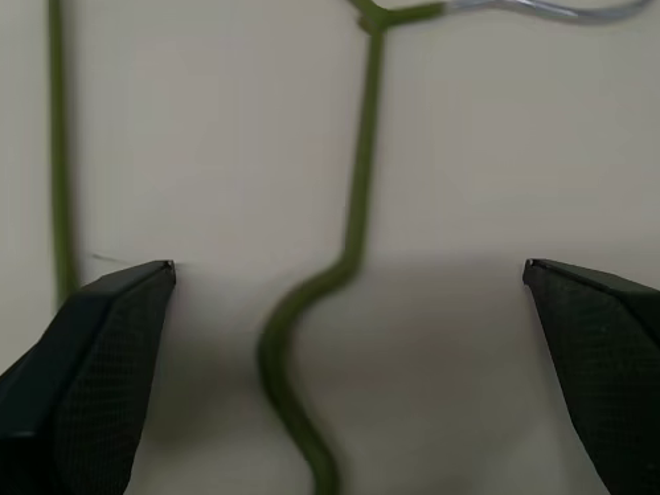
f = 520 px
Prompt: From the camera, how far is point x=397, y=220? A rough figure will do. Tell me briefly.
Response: Estimated at 11 cm.

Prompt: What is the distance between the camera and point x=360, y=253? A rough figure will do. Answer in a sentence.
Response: It's roughly 10 cm from the lens.

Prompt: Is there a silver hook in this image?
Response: Yes.

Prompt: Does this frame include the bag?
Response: No.

